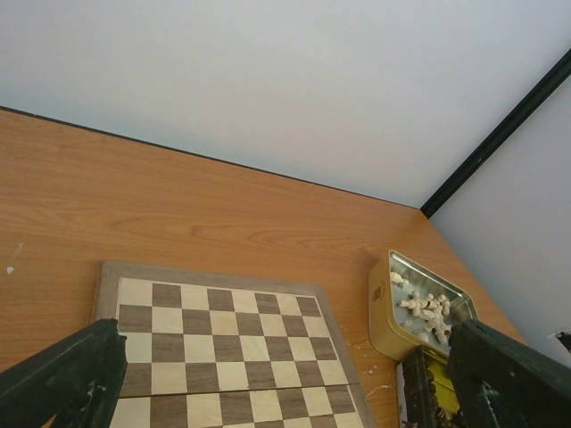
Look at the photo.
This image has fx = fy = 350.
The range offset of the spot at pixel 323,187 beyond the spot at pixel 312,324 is 362 millimeters.
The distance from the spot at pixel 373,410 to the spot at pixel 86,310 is 345 millimeters.
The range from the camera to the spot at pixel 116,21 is 497 millimeters.
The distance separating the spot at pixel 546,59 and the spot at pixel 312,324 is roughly 814 millimeters.
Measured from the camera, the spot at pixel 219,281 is 422 millimeters away.
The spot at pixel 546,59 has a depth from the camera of 778 millimeters.
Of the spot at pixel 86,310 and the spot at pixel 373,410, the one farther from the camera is the spot at pixel 373,410.
